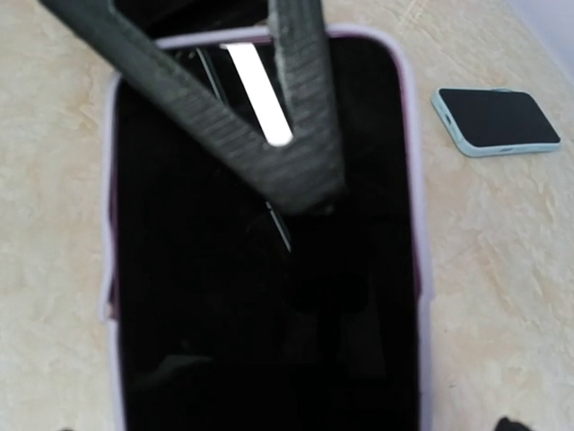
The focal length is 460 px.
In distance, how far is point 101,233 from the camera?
254 mm

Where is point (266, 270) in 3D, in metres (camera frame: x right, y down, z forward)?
(-0.004, 0.012, 0.101)

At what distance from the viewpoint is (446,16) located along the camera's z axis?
511mm

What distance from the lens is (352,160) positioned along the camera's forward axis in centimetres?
9.9

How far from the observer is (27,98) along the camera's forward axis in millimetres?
284

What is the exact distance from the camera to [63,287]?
232mm

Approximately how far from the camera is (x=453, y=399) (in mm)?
266

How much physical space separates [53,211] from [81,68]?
12.1 centimetres

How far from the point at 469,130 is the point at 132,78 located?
35.8 centimetres

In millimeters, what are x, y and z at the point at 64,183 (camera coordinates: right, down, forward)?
(-133, -20, 262)

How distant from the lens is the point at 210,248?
0.10m

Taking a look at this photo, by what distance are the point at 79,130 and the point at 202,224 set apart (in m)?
0.22

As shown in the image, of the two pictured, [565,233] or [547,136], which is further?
[547,136]

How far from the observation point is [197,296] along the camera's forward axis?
102 millimetres

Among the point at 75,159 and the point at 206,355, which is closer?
the point at 206,355

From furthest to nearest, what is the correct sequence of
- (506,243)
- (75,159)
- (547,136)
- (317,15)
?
(547,136), (506,243), (75,159), (317,15)

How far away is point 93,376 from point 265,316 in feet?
0.52

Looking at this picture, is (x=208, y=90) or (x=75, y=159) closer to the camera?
(x=208, y=90)

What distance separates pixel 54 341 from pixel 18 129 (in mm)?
142

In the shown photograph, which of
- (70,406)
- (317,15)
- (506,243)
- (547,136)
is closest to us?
(317,15)

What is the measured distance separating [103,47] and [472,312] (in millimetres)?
293

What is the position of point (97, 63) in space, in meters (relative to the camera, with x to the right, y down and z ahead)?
(-0.138, -0.113, 0.316)

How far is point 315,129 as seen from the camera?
0.304ft
